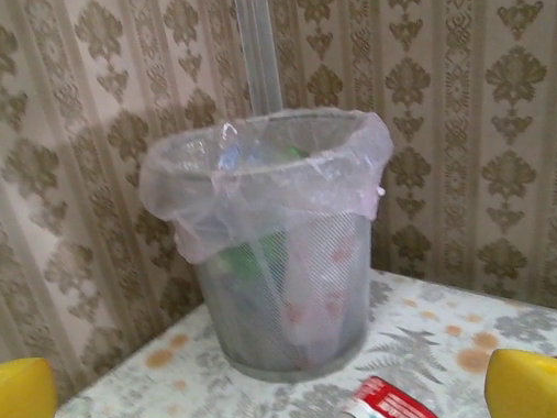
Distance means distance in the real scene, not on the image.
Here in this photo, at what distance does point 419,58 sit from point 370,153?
0.28 metres

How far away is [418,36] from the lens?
2.000ft

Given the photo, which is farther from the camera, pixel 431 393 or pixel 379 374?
pixel 379 374

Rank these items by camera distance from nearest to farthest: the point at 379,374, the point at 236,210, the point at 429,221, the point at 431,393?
the point at 236,210, the point at 431,393, the point at 379,374, the point at 429,221

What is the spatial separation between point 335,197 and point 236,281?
0.14 m

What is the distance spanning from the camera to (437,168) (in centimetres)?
66.9

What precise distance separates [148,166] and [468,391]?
42.7 cm

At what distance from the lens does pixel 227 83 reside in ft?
2.40

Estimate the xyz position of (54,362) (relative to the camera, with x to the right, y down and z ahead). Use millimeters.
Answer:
(-293, 200, 539)

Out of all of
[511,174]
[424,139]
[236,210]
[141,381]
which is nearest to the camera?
[236,210]

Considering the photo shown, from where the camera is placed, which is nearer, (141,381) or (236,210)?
(236,210)

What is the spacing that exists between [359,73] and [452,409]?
0.48 m

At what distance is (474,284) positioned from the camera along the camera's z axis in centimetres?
71.0

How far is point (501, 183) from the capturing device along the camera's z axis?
623mm

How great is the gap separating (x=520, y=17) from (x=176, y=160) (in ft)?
1.50

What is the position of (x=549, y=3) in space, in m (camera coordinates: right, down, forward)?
(0.315, -0.238, 0.513)

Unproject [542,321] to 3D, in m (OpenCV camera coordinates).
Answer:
(0.339, 0.145, 0.559)

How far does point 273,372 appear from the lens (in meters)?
0.52

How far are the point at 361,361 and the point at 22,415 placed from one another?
506mm

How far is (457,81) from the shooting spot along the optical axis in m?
0.60

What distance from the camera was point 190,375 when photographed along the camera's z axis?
1.817 feet

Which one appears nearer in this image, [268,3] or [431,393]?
[431,393]

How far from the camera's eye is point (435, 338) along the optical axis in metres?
0.56
